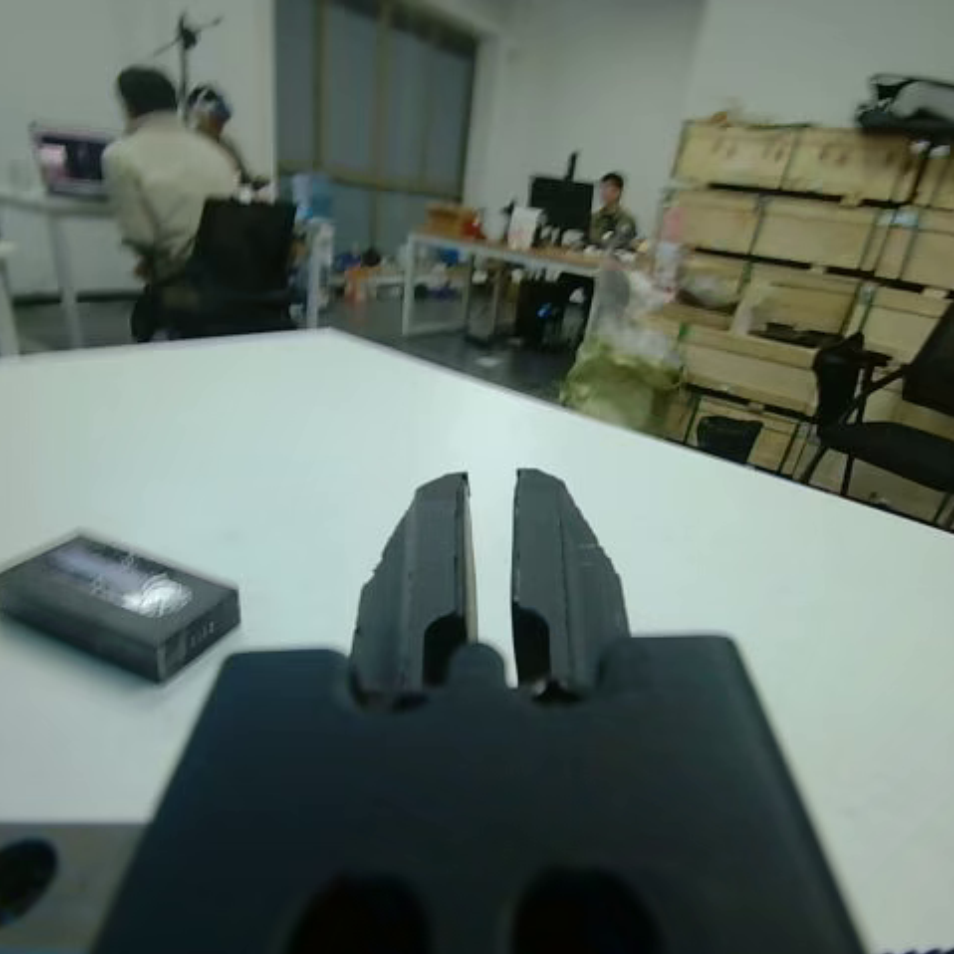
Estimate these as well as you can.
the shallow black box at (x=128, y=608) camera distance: 29.2cm
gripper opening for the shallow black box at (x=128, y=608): 5.8cm
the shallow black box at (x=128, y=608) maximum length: 11.5cm
